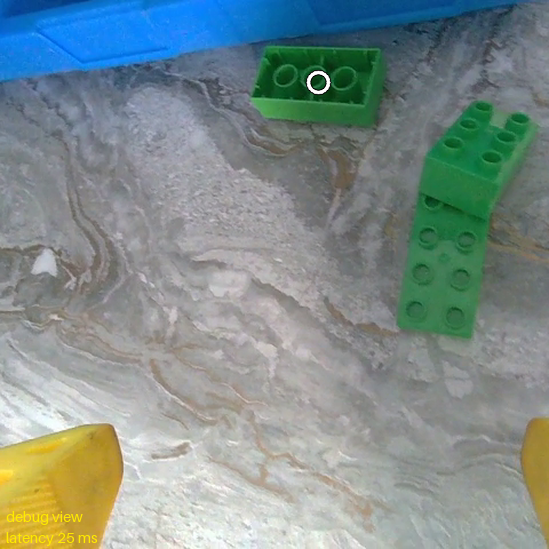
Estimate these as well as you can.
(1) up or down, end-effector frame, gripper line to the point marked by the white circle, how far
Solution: 6.4 cm up
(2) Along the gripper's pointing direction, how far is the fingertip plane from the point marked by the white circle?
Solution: around 18.4 cm
